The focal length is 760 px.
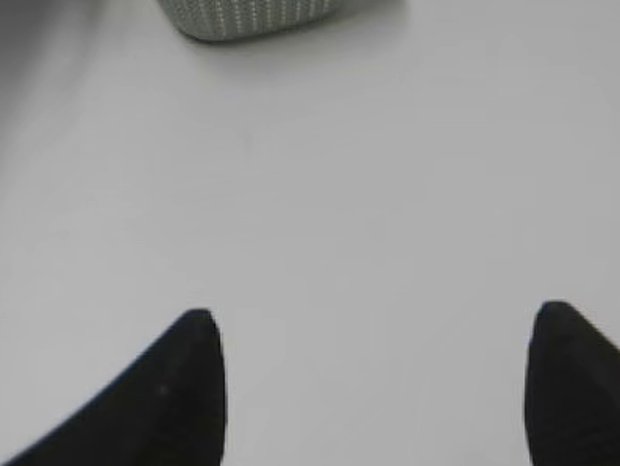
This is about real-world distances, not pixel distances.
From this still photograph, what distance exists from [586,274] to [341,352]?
0.436ft

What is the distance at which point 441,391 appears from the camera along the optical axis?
1.159 ft

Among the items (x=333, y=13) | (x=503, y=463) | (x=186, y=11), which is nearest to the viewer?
(x=503, y=463)

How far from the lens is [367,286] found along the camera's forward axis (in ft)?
1.273

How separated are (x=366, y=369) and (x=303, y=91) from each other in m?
0.190

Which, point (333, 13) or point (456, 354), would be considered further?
point (333, 13)

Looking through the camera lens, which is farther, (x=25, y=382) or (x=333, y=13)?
(x=333, y=13)

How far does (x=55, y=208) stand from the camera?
429mm

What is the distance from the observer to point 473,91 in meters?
0.465

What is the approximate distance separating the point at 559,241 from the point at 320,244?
127 mm

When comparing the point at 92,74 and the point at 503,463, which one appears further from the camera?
the point at 92,74

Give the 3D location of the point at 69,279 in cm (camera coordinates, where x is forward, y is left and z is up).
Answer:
(40.2, 11.9, -2.3)

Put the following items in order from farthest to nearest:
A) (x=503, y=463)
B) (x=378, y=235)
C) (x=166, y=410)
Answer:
1. (x=378, y=235)
2. (x=503, y=463)
3. (x=166, y=410)

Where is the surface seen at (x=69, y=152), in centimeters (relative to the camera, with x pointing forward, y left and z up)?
(45.2, 13.5, 4.6)

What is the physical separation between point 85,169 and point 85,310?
9.2 cm

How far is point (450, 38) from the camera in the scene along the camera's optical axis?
1.620 ft

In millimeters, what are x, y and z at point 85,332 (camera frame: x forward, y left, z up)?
(384, 106, -47)

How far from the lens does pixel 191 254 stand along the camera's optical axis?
15.97 inches

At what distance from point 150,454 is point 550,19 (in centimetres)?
47.9

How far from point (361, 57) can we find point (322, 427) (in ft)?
0.804

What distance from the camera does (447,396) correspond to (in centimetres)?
35.2

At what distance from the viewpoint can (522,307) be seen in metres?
0.375

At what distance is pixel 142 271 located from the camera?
15.82 inches
